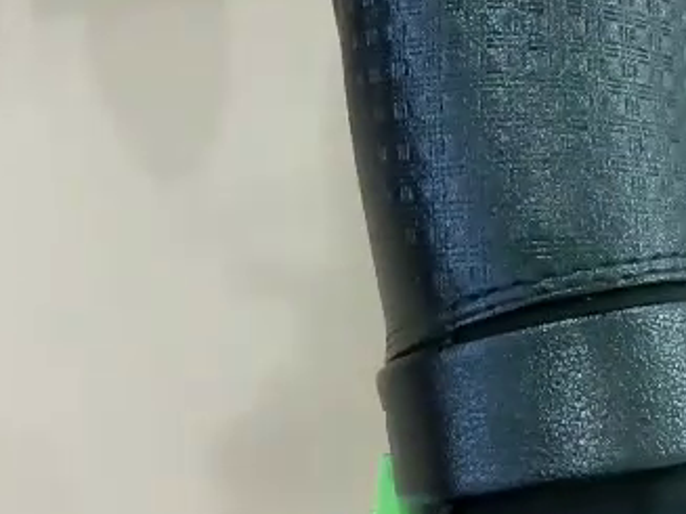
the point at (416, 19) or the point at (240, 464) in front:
the point at (416, 19)
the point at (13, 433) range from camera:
15.2 inches
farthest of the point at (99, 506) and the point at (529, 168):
the point at (99, 506)
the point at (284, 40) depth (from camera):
16.0 inches
